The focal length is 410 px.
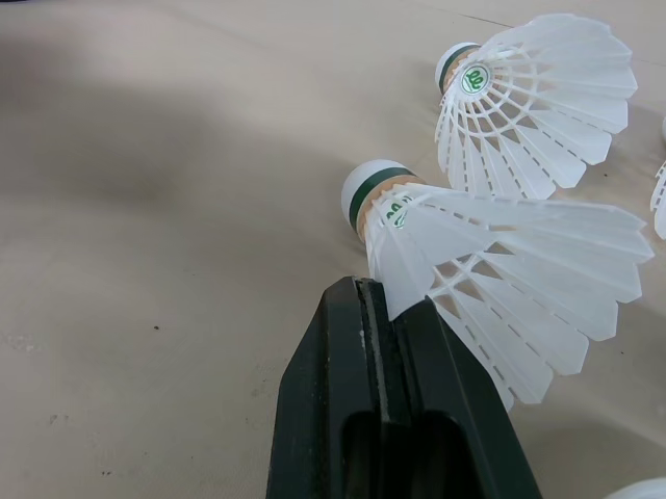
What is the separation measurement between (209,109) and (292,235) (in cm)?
8.0

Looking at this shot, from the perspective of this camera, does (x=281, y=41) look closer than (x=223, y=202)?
No

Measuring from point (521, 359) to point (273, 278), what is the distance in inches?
2.68

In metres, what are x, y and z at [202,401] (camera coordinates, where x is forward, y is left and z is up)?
(0.094, 0.031, -0.036)

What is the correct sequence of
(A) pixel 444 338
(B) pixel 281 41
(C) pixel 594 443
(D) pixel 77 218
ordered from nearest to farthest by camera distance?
(A) pixel 444 338
(C) pixel 594 443
(D) pixel 77 218
(B) pixel 281 41

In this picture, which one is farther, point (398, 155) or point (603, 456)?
point (398, 155)

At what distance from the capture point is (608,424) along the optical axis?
93 millimetres

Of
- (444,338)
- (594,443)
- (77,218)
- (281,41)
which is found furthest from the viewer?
(281,41)

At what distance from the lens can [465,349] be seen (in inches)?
2.70

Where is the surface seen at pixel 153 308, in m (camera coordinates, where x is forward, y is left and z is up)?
(0.109, 0.049, -0.016)

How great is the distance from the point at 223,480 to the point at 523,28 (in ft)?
0.567

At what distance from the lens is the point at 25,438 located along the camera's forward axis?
89 millimetres

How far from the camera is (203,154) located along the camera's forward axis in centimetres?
14.9

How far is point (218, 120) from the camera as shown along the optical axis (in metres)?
0.164

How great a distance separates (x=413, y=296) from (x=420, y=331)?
1.4 centimetres

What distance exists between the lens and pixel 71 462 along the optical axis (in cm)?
8.6

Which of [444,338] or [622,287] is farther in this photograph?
[622,287]

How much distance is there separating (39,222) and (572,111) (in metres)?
0.189

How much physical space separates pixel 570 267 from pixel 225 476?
0.297ft

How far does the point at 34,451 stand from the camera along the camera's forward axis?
3.43 inches

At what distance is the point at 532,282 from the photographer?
97 millimetres

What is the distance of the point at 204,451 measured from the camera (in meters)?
0.087

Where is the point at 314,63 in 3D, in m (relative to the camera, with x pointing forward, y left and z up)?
(0.194, 0.010, 0.089)
